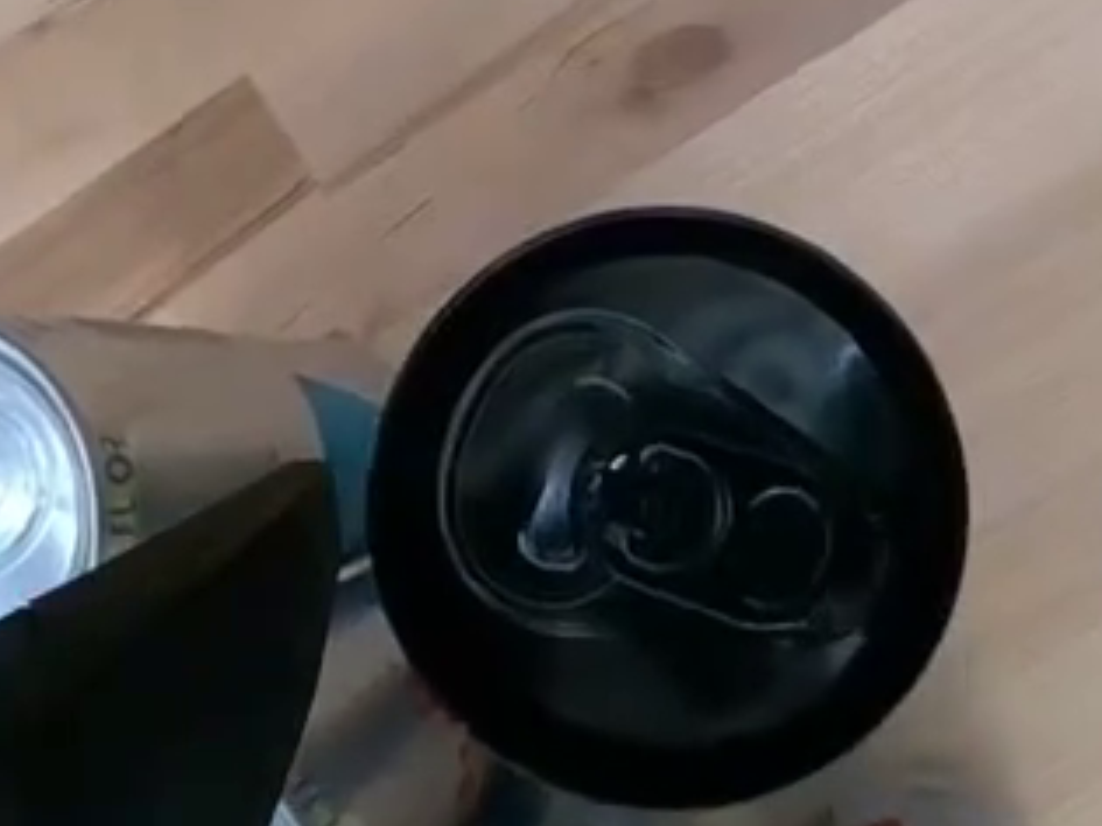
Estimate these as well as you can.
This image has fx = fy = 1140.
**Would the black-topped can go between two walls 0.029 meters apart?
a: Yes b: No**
b

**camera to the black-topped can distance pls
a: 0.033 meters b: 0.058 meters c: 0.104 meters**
c

